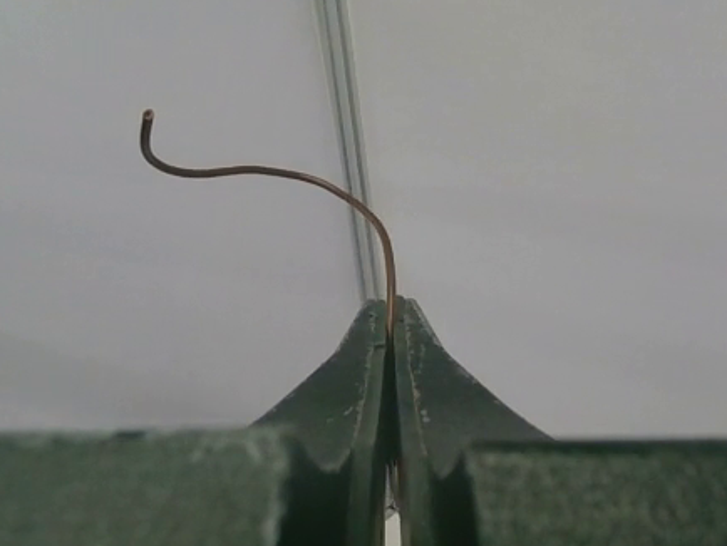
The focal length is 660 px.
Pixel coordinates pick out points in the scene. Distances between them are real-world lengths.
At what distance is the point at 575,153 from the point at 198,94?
48.8 cm

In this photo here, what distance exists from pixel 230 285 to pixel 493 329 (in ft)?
1.235

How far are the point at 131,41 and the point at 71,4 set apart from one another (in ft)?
0.247

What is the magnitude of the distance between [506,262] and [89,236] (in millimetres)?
527

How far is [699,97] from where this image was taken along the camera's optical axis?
633 millimetres

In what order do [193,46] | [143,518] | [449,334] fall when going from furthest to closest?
[449,334] → [193,46] → [143,518]

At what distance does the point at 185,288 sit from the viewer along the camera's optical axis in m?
0.888

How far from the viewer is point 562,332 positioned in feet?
2.766

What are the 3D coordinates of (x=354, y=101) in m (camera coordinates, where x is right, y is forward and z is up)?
(-0.014, 0.997, 0.265)

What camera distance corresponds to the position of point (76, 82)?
0.757 m

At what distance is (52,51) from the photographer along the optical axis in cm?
73.5

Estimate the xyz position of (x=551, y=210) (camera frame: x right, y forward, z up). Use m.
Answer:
(0.234, 0.798, 0.078)

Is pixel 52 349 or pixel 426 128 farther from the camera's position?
pixel 426 128

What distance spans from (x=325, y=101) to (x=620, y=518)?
1.006 m

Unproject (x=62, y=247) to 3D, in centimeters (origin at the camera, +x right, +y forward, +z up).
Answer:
(-35.1, 78.0, 3.1)

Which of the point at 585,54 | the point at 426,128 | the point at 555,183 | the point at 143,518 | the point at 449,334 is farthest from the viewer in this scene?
the point at 449,334

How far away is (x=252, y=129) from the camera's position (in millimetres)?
920

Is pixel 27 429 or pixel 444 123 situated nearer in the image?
pixel 27 429

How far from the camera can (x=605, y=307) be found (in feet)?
2.571

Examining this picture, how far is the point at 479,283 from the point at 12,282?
23.00 inches

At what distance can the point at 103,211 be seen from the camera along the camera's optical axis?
2.628 ft

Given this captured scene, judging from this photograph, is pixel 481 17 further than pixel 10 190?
Yes

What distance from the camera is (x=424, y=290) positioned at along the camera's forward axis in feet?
3.316
